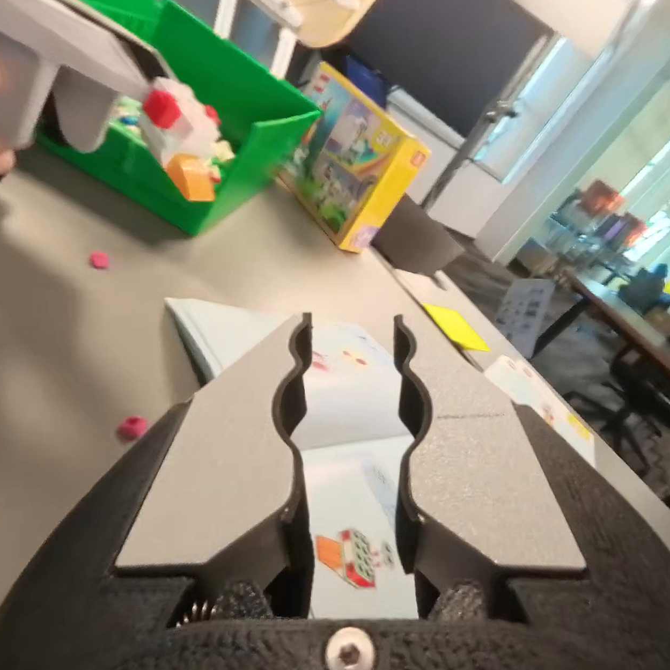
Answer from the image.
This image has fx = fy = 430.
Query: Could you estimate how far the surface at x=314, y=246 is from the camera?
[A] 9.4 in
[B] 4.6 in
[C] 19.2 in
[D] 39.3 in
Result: C
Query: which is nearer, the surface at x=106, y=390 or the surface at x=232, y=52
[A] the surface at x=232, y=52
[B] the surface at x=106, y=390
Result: B
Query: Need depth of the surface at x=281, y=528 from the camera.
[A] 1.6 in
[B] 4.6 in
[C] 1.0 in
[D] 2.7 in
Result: D
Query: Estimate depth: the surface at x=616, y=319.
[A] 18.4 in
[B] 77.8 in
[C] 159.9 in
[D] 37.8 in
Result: B
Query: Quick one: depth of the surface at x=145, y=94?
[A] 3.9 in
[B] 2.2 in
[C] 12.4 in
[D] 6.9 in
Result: D
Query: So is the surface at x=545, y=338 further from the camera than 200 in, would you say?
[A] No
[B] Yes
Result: A
